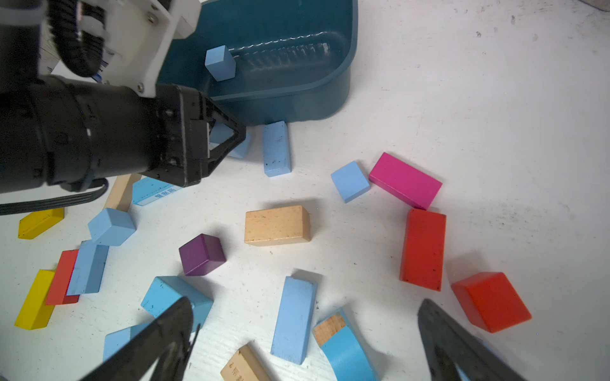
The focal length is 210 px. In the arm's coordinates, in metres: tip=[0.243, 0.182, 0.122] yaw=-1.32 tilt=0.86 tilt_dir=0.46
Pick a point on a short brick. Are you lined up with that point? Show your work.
Short brick: pixel (276, 148)
Going straight down, the gripper lands at: (336, 295)
Gap right in the image ≈ -0.063 m
Gap up in the image ≈ 0.146 m
Image right, in the arm's axes = (cos(yaw), sin(yaw)) = (cos(-1.32), sin(-1.32)) = (0.248, -0.969)
Image up, in the arm's axes = (-sin(yaw), cos(yaw)) = (0.969, 0.248)
Move = gap right × image right + gap up × image up = -0.063 × (0.248, -0.969) + 0.146 × (0.969, 0.248) = (0.126, 0.097) m
Target = tip + move = (0.243, 0.182) + (0.126, 0.097) = (0.369, 0.279) m
Length of the move = √(0.126² + 0.097²) = 0.159 m
Lined up (within 0.02 m)? 0.159 ≥ 0.02, so no
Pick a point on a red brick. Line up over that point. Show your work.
Red brick: pixel (62, 277)
Going straight down, the gripper lands at: (336, 295)
Gap right in the image ≈ -0.335 m
Gap up in the image ≈ 0.011 m
Image right, in the arm's axes = (cos(yaw), sin(yaw)) = (cos(-1.32), sin(-1.32)) = (0.248, -0.969)
Image up, in the arm's axes = (-sin(yaw), cos(yaw)) = (0.969, 0.248)
Move = gap right × image right + gap up × image up = -0.335 × (0.248, -0.969) + 0.011 × (0.969, 0.248) = (-0.072, 0.327) m
Target = tip + move = (0.243, 0.182) + (-0.072, 0.327) = (0.171, 0.509) m
Length of the move = √((-0.072)² + 0.327²) = 0.335 m
Lined up to begin with (within 0.02 m)? 0.335 ≥ 0.02, so no
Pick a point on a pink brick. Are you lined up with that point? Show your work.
Pink brick: pixel (405, 180)
Going straight down, the gripper lands at: (336, 295)
Gap right in the image ≈ 0.072 m
Gap up in the image ≈ 0.095 m
Image right, in the arm's axes = (cos(yaw), sin(yaw)) = (cos(-1.32), sin(-1.32)) = (0.248, -0.969)
Image up, in the arm's axes = (-sin(yaw), cos(yaw)) = (0.969, 0.248)
Move = gap right × image right + gap up × image up = 0.072 × (0.248, -0.969) + 0.095 × (0.969, 0.248) = (0.110, -0.046) m
Target = tip + move = (0.243, 0.182) + (0.110, -0.046) = (0.353, 0.136) m
Length of the move = √(0.110² + (-0.046)²) = 0.119 m
Lined up (within 0.02 m)? 0.119 ≥ 0.02, so no
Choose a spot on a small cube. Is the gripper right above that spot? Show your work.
Small cube: pixel (350, 180)
Going straight down, the gripper lands at: (336, 295)
Gap right in the image ≈ 0.020 m
Gap up in the image ≈ 0.100 m
Image right, in the arm's axes = (cos(yaw), sin(yaw)) = (cos(-1.32), sin(-1.32)) = (0.248, -0.969)
Image up, in the arm's axes = (-sin(yaw), cos(yaw)) = (0.969, 0.248)
Move = gap right × image right + gap up × image up = 0.020 × (0.248, -0.969) + 0.100 × (0.969, 0.248) = (0.102, 0.005) m
Target = tip + move = (0.243, 0.182) + (0.102, 0.005) = (0.345, 0.187) m
Length of the move = √(0.102² + 0.005²) = 0.102 m
Lined up (within 0.02 m)? 0.102 ≥ 0.02, so no
